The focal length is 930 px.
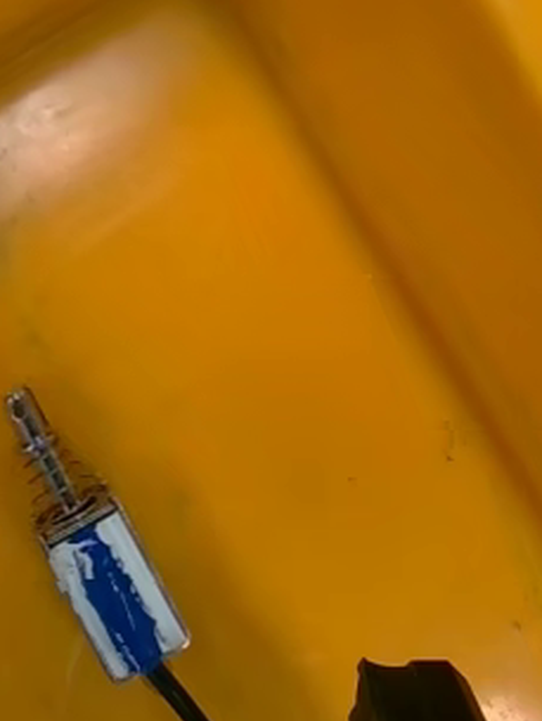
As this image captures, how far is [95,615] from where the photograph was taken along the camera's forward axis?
161 millimetres

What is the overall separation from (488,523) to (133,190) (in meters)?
0.10

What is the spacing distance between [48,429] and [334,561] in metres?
0.06

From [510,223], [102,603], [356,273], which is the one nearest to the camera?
[510,223]

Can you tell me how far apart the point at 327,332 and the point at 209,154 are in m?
0.04

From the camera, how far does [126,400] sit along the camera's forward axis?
0.562ft

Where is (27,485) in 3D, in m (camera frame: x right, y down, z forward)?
(-0.044, 0.023, 0.167)

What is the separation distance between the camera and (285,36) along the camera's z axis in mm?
158

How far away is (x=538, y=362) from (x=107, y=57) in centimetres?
9.1

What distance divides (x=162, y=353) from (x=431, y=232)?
5.3cm

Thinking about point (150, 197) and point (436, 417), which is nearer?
point (150, 197)

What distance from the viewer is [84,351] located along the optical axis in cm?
16.8

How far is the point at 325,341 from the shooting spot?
0.18 meters

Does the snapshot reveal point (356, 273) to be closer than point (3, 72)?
No

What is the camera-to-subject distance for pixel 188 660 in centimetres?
18.1

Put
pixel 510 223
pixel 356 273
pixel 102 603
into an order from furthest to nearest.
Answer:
pixel 356 273 → pixel 102 603 → pixel 510 223

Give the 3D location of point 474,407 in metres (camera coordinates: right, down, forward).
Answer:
(0.039, 0.009, 0.191)

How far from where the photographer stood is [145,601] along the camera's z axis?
0.535 ft

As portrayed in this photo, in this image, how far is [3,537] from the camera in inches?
6.58

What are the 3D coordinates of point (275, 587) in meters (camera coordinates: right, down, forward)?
(0.000, 0.043, 0.185)

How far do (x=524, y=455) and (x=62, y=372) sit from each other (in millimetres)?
90

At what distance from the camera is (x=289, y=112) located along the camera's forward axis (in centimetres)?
17.4

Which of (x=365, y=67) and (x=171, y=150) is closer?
(x=365, y=67)
